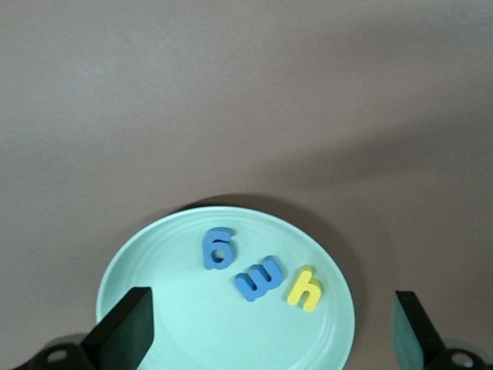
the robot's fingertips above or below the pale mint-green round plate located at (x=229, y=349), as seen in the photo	above
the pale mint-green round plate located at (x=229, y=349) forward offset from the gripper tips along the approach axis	6.8 inches
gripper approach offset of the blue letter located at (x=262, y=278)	6.1 inches
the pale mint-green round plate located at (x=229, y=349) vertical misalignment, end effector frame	down 4.7 inches
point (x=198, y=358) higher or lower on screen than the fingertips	lower
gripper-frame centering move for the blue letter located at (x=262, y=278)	left 0.8 inches and down 1.9 inches
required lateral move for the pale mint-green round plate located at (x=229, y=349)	left
